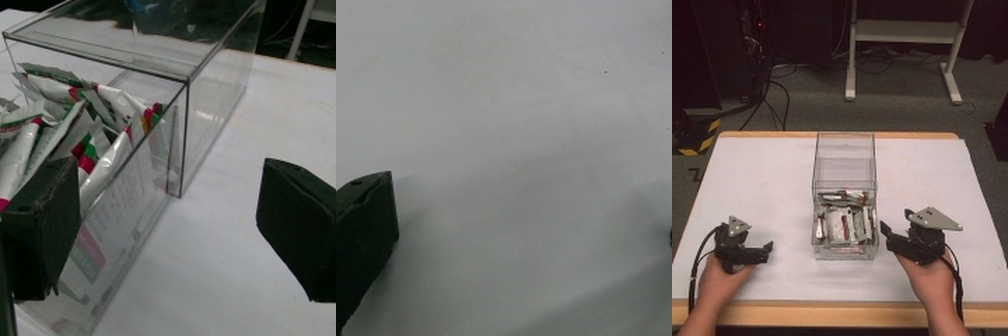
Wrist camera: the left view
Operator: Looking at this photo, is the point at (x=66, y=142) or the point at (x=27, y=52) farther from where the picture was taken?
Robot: the point at (x=27, y=52)
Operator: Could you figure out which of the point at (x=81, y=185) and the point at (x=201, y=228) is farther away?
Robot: the point at (x=201, y=228)
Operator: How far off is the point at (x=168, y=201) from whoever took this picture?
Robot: 254 millimeters
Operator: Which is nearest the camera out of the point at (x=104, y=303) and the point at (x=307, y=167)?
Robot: the point at (x=104, y=303)
